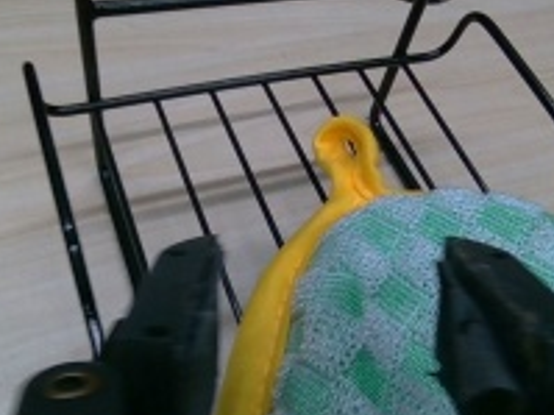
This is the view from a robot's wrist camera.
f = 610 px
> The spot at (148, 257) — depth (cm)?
roughly 19.2 cm
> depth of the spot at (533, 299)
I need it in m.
roughly 0.078 m
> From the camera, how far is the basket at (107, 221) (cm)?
roughly 19.7 cm
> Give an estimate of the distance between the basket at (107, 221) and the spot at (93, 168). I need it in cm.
roughly 2.2 cm
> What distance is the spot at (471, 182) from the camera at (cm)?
roughly 23.3 cm
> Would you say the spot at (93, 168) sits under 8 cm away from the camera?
no
